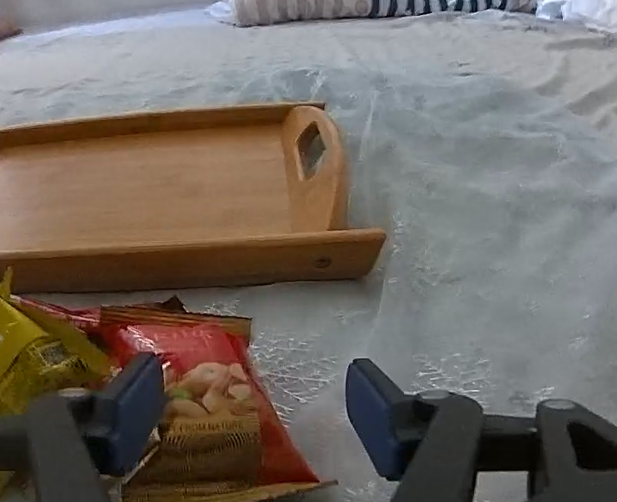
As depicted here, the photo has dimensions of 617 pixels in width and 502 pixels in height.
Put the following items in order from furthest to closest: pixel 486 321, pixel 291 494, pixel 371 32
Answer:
pixel 371 32 → pixel 486 321 → pixel 291 494

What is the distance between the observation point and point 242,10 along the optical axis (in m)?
1.17

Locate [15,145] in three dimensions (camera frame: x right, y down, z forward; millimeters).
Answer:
(-274, -98, 476)

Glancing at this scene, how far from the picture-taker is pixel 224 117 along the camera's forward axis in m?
0.49

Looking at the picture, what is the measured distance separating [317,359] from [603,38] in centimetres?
104.2

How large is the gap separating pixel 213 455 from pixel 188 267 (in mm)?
134

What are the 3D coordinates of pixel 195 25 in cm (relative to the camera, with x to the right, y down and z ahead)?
(-26.1, -53.4, 125.4)

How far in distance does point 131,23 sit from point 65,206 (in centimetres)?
123.1

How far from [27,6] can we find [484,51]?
1.47m

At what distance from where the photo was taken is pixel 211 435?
0.16m

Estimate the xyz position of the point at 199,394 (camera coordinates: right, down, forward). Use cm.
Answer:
(-3.3, 4.4, 16.7)

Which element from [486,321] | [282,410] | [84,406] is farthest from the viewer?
[486,321]

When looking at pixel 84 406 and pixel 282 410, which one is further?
pixel 282 410

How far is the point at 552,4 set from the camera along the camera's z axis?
1215mm

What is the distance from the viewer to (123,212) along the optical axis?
1.142ft

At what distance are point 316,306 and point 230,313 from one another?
0.04 metres

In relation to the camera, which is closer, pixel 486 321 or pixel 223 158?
pixel 486 321

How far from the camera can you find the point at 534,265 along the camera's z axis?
288 mm

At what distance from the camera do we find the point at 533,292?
266 millimetres

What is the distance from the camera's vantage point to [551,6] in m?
1.22

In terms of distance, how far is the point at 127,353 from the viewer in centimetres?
18.5

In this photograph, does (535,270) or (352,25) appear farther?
(352,25)

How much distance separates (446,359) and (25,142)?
17.01 inches
